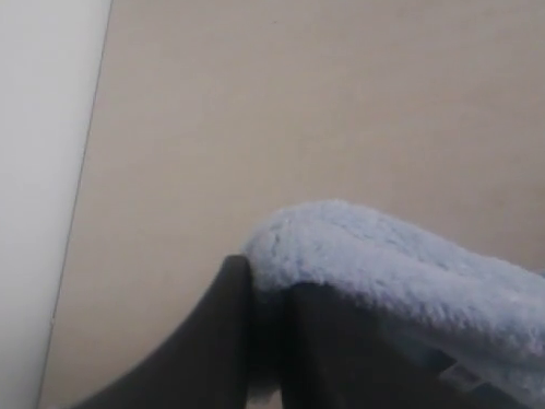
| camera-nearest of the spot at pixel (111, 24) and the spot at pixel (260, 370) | The spot at pixel (260, 370) |
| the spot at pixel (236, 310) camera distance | 4 inches |
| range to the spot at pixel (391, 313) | 5 inches |
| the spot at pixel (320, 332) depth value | 3 inches |
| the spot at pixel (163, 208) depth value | 21 inches |
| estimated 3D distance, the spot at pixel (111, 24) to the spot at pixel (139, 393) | 29 inches |
